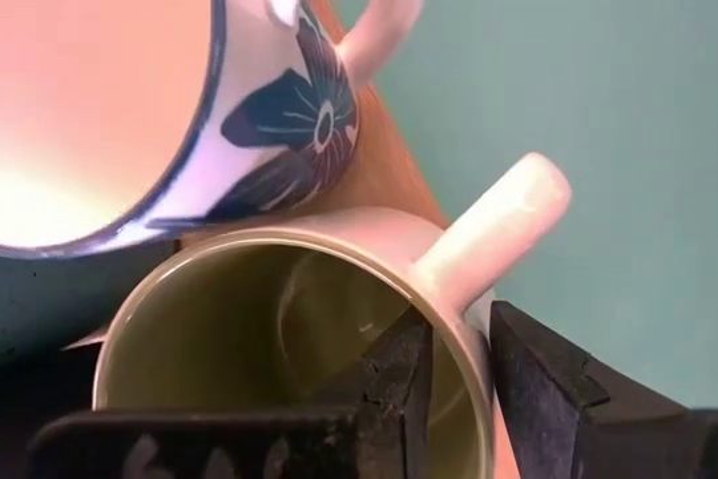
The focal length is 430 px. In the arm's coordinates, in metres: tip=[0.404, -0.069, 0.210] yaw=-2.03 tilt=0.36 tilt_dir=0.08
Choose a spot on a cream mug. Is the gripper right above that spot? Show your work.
Cream mug: at (196, 347)
Where the gripper would land: (462, 318)
Error right in the image ≈ -0.083 m
Error up in the image ≈ -0.013 m
Image right, in the arm's axes = (cos(yaw), sin(yaw)) = (cos(-2.03), sin(-2.03)) = (-0.443, -0.896)
Image up, in the arm's axes = (-sin(yaw), cos(yaw)) = (0.896, -0.443)
Move = error right × image right + error up × image up = -0.083 × (-0.443, -0.896) + (-0.013) × (0.896, -0.443) = (0.025, 0.080) m
Target = tip + move = (0.404, -0.069) + (0.025, 0.080) = (0.429, 0.011) m
Distance to move = √(0.025² + 0.080²) = 0.084 m
Lined up (within 0.02 m)? 0.084 ≥ 0.02, so no
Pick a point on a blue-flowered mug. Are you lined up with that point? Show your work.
Blue-flowered mug: at (148, 152)
Where the gripper would land: (462, 318)
Error right in the image ≈ -0.049 m
Error up in the image ≈ 0.037 m
Image right, in the arm's axes = (cos(yaw), sin(yaw)) = (cos(-2.03), sin(-2.03)) = (-0.443, -0.896)
Image up, in the arm's axes = (-sin(yaw), cos(yaw)) = (0.896, -0.443)
Move = error right × image right + error up × image up = -0.049 × (-0.443, -0.896) + 0.037 × (0.896, -0.443) = (0.055, 0.028) m
Target = tip + move = (0.404, -0.069) + (0.055, 0.028) = (0.459, -0.041) m
Distance to move = √(0.055² + 0.028²) = 0.062 m
Lined up (within 0.02 m)? 0.062 ≥ 0.02, so no
